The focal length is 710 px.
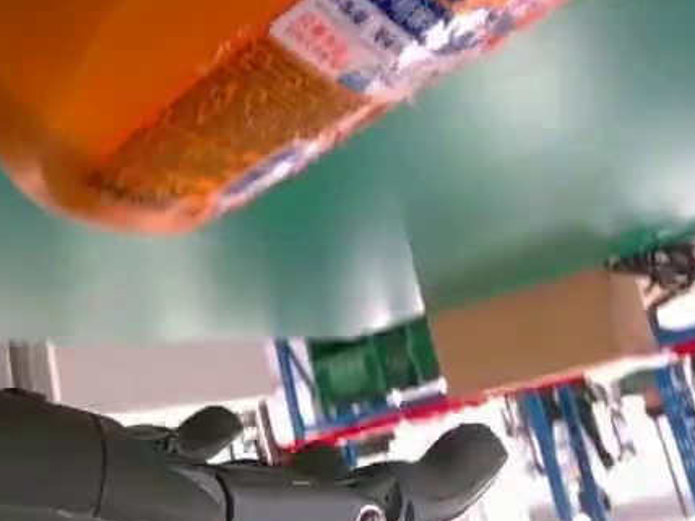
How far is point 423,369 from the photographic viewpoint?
10.492ft

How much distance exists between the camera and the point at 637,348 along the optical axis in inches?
33.79

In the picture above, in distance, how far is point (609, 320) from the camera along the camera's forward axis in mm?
829

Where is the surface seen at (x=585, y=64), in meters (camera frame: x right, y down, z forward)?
(0.109, -0.090, 0.330)

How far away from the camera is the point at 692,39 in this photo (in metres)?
0.33

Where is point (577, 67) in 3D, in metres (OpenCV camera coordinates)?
(0.105, -0.089, 0.330)

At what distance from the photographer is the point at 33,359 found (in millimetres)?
1399

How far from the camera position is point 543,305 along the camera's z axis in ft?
2.83

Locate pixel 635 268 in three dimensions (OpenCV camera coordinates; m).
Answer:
(0.336, 0.010, 0.831)

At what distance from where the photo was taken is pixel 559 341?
0.85m

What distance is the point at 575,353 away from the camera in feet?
2.76

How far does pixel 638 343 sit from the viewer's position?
862 mm
